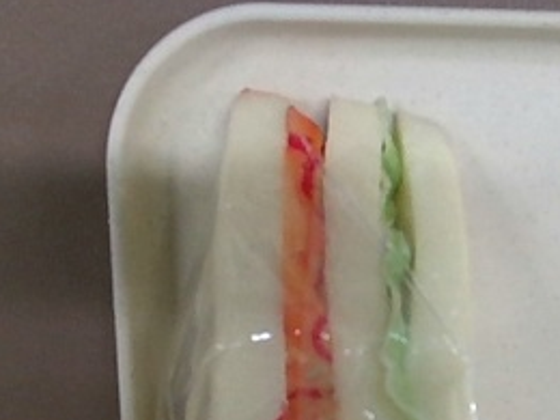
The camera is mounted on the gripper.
Checking the point at (263, 248) against the point at (408, 33), the one with less depth is the point at (263, 248).
Measured from the camera, the point at (300, 326) is 14.5 cm away.
Comparing how far the point at (222, 285) and the point at (65, 29) are from the camera, the nearer is the point at (222, 285).
The distance from the camera to the point at (78, 375) comes out to 21.2 cm.
In camera coordinates, the point at (283, 339) has a depth of 14.4 cm.
The real-world distance between the point at (263, 248) and the point at (408, 33) is approximately 6.8 cm.
Measured point to point, the point at (300, 326) and the point at (222, 285) are 1.6 cm apart.
